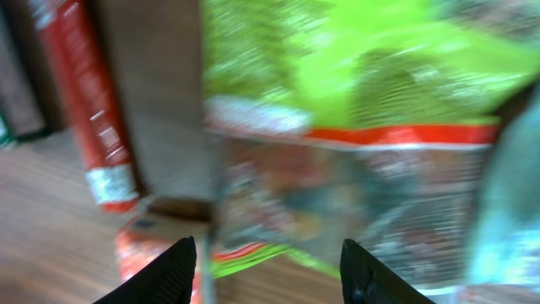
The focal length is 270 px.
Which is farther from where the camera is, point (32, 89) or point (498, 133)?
point (32, 89)

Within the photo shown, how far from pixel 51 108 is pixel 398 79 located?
200 millimetres

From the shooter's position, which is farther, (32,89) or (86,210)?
(86,210)

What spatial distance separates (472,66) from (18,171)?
27.4 cm

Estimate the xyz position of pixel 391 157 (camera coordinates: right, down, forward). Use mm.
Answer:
(54, 3, 119)

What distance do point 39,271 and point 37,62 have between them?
0.164 metres

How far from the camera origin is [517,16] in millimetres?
96

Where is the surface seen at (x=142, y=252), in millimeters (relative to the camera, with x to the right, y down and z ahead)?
(-70, 56, 152)

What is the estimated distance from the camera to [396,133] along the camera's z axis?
11.5 cm

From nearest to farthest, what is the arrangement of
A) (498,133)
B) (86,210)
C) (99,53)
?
(498,133)
(99,53)
(86,210)

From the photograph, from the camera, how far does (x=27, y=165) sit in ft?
0.618

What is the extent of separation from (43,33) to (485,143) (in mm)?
225

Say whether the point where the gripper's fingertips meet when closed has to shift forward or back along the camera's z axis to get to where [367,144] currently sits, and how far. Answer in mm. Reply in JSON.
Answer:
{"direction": "forward", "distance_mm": 26}

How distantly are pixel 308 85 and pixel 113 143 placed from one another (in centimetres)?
11.9

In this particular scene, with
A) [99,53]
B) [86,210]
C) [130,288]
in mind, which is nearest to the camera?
[130,288]

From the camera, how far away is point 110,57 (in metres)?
0.154

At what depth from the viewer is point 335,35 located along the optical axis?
0.118 m

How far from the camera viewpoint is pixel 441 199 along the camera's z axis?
0.406 ft

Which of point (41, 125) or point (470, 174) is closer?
point (470, 174)

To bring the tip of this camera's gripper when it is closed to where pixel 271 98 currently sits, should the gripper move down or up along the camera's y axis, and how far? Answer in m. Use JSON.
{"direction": "up", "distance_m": 0.059}

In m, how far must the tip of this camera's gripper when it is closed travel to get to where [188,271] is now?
0.027

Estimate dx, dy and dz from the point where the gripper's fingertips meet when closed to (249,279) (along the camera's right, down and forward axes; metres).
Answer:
(-0.012, 0.049, 0.085)

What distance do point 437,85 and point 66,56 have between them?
0.607 ft

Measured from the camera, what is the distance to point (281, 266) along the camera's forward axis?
17.2cm

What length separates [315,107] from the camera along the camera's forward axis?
5.02 inches

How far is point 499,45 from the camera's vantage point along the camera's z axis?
0.332 ft

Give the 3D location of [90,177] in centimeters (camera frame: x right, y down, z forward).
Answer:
(-11.1, 1.7, 17.0)
